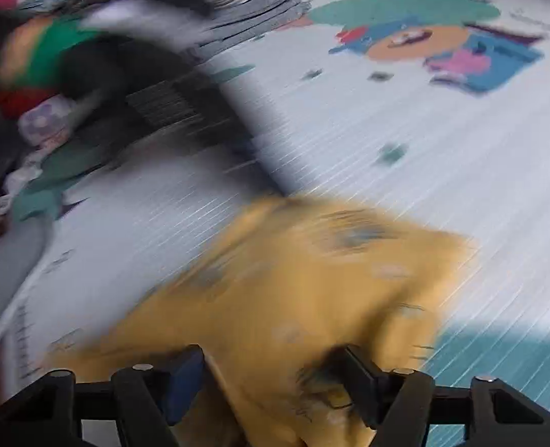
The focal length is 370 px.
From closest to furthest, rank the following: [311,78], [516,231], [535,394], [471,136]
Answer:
[535,394] < [516,231] < [471,136] < [311,78]

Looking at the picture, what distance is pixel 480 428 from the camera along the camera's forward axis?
0.06m

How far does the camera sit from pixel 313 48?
0.48 m

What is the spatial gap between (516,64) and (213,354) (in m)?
0.42

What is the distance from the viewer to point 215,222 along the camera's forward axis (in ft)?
0.88

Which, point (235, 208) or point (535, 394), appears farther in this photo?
point (235, 208)

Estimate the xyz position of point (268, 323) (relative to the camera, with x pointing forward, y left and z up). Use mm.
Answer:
(139, 2, -38)

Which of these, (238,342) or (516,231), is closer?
(238,342)

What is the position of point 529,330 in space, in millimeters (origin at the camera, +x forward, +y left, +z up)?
(150, -126, -49)

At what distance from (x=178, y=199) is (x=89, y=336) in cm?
13.2

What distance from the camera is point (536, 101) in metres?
0.28

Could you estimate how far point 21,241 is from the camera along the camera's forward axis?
30.7 cm

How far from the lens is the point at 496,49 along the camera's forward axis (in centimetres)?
36.8

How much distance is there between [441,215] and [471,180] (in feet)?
0.14

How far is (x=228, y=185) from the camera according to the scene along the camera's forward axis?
0.976 feet

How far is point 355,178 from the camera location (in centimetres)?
26.2

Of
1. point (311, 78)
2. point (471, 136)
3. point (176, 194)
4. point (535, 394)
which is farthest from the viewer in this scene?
point (311, 78)

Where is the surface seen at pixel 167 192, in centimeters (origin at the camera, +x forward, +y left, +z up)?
(31.7, 9.2, 2.8)

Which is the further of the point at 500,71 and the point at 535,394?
the point at 500,71

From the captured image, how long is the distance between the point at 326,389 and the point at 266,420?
0.02 m

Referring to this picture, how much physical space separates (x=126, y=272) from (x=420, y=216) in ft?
0.67

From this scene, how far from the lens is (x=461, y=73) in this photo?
13.31 inches

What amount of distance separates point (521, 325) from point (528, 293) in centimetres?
2.0
